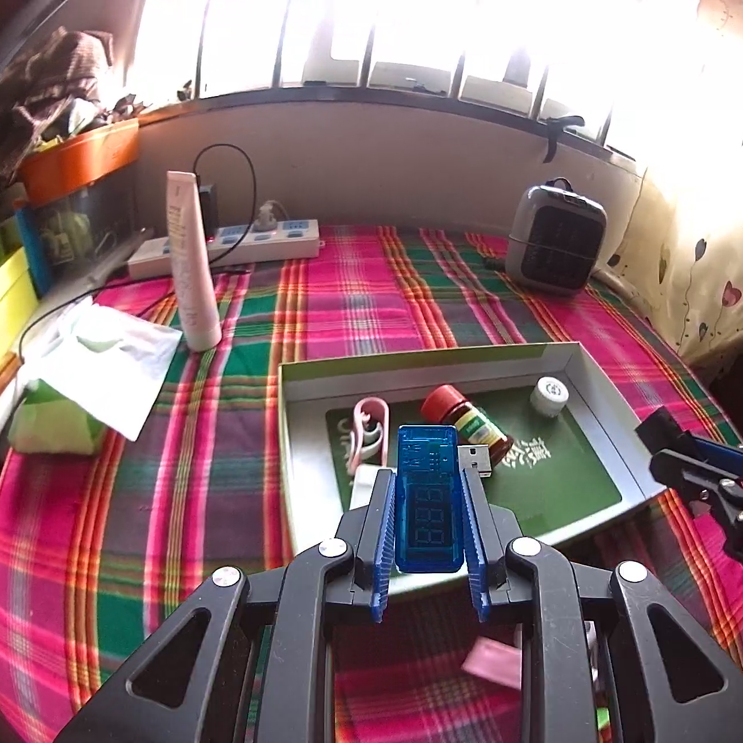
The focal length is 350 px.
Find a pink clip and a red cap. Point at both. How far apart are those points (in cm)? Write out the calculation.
Pink clip: at (372, 408), depth ~ 22.0 cm
Red cap: at (446, 398), depth ~ 21.7 cm
Offset in the image plane ~ 4.6 cm
Depth offset = 22.0 - 21.7 = 0.3 cm
Total distance = sqrt(offset in the image plane**2 + depth offset**2) = sqrt(4.6**2 + 0.3**2) = 4.6 cm
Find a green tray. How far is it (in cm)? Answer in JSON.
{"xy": [554, 480], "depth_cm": 22.0}
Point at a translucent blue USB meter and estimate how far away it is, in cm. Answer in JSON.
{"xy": [430, 499], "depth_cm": 11.3}
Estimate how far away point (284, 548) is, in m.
0.16
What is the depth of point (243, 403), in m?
0.22
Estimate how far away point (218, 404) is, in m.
0.21
